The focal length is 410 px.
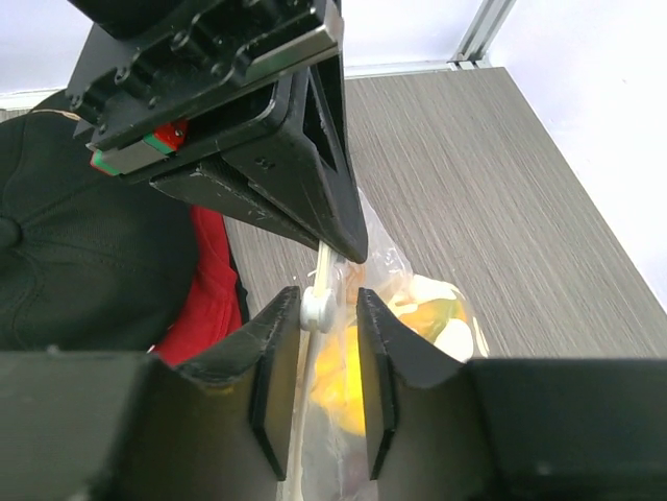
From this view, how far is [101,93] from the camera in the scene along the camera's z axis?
4.03 inches

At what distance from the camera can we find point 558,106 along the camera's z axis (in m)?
0.519

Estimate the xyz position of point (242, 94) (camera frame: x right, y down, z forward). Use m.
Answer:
(-0.020, -0.034, 0.088)

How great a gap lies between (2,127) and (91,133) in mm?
196

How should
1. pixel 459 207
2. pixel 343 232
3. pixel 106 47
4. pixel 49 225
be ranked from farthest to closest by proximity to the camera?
pixel 459 207 > pixel 49 225 > pixel 343 232 > pixel 106 47

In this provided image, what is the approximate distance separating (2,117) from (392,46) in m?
0.480

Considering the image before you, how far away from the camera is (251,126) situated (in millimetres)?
92

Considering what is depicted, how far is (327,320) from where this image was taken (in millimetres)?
139

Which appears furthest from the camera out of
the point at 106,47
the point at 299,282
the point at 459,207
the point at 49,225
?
the point at 459,207

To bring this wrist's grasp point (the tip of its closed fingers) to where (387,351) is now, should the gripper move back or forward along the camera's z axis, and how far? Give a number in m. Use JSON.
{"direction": "back", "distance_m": 0.062}

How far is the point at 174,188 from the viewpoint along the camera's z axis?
11.8 cm

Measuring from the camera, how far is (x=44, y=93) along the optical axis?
45.9cm

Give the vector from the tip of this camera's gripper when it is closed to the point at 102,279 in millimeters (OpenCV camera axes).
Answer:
(-130, -1, 81)

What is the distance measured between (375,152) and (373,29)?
0.656 ft

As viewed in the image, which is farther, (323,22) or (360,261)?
(360,261)

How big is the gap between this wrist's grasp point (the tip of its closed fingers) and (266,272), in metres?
0.238

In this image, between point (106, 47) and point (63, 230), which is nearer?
point (106, 47)

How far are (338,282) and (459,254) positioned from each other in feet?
0.990

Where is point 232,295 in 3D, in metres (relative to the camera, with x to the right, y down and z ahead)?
(-0.082, 0.037, 0.327)

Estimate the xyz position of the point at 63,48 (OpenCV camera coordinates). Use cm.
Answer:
(-29.6, -21.9, 44.0)

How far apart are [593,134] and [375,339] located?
1.688ft

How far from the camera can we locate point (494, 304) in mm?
408

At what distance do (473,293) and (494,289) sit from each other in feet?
0.083

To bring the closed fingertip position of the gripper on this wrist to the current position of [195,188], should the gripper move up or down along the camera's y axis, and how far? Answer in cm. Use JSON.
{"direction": "up", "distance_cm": 3.6}

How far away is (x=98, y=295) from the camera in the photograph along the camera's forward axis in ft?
0.759

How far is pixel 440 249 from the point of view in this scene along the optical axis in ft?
1.394

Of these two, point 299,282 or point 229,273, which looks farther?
point 299,282
